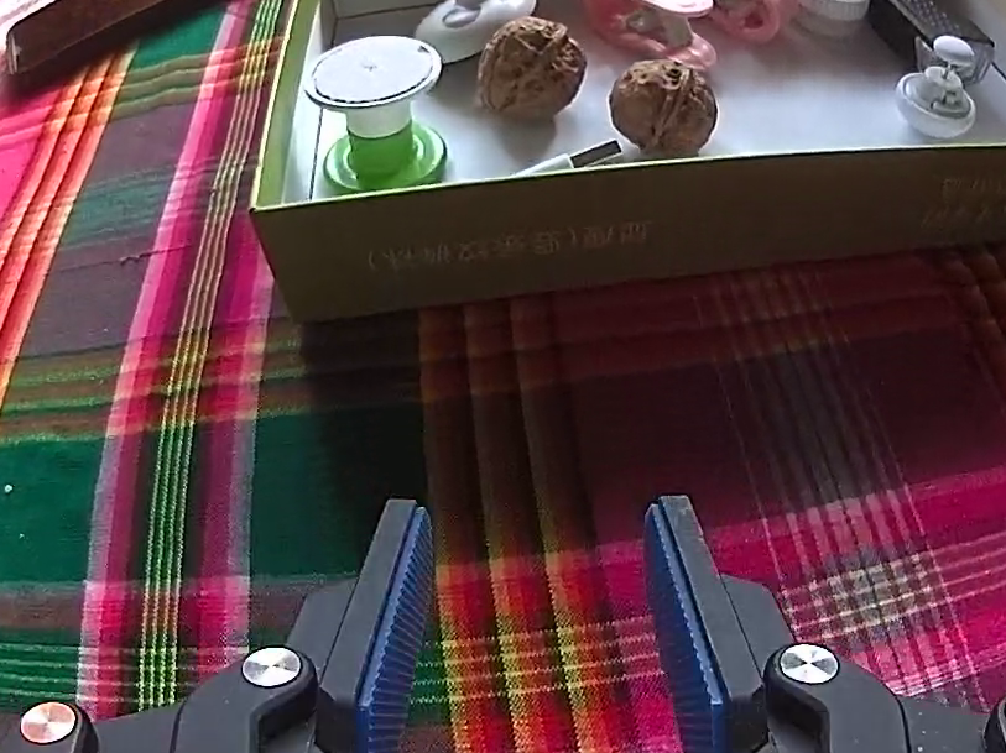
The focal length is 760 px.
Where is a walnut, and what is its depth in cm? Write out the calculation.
Location: (531, 63)
Opposite edges: (481, 54), (580, 85)
Size in the image = √((580 - 481)² + (85 - 54)²) = 104 px
Real size ≈ 2.8 cm
Depth = focal length · real size / size in the image = 760 · 2.8 / 104 = 20.5 cm
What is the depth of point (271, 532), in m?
0.142
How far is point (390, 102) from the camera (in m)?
0.169
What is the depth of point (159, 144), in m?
0.222
